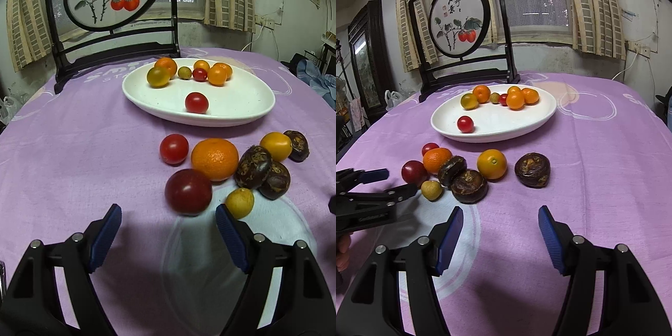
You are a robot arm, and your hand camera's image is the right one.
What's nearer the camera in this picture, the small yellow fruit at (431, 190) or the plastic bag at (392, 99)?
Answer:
The small yellow fruit is nearer the lens.
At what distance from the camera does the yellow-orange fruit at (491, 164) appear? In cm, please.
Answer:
Looks like 18.2 centimeters.
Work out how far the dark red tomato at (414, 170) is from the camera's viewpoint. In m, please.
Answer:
That's 0.195 meters.
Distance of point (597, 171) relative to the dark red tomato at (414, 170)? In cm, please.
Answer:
24.9 centimeters or so.
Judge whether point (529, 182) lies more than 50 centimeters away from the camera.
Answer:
no
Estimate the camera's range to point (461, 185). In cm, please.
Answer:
Its depth is about 17.4 centimeters.
